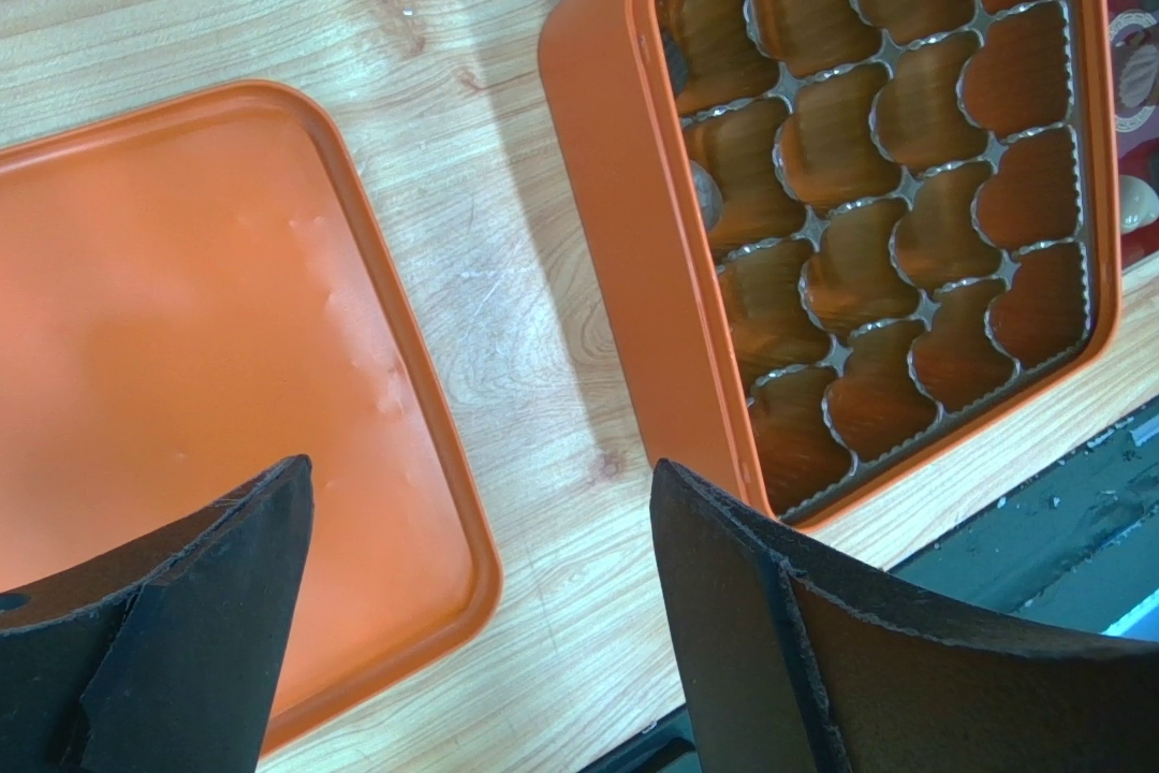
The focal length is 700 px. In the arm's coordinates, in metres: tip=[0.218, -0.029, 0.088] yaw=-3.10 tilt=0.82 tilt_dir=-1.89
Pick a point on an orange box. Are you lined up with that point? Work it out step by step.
Orange box: pixel (888, 299)
Where the gripper would land if it went straight down: (394, 421)
Error right in the image ≈ 0.170 m
Error up in the image ≈ 0.041 m
Image right, in the arm's axes = (cos(yaw), sin(yaw)) = (cos(-3.10), sin(-3.10)) = (-0.999, -0.042)
Image up, in the arm's axes = (-sin(yaw), cos(yaw)) = (0.042, -0.999)
Move = error right * image right + error up * image up = 0.170 * (-0.999, -0.042) + 0.041 * (0.042, -0.999) = (-0.168, -0.048) m
Target = tip + move = (0.218, -0.029) + (-0.168, -0.048) = (0.050, -0.077) m
Length of the move = sqrt((-0.168)^2 + (-0.048)^2) = 0.175 m
Lined up (within 0.02 m)? 0.175 >= 0.02, so no
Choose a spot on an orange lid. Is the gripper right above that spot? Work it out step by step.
Orange lid: pixel (101, 318)
Where the gripper would land if it went straight down: (394, 421)
Error right in the image ≈ -0.083 m
Error up in the image ≈ 0.033 m
Image right, in the arm's axes = (cos(yaw), sin(yaw)) = (cos(-3.10), sin(-3.10)) = (-0.999, -0.042)
Image up, in the arm's axes = (-sin(yaw), cos(yaw)) = (0.042, -0.999)
Move = error right * image right + error up * image up = -0.083 * (-0.999, -0.042) + 0.033 * (0.042, -0.999) = (0.084, -0.029) m
Target = tip + move = (0.218, -0.029) + (0.084, -0.029) = (0.302, -0.058) m
Length of the move = sqrt(0.084^2 + (-0.029)^2) = 0.089 m
Lined up (within 0.02 m)? 0.089 >= 0.02, so no
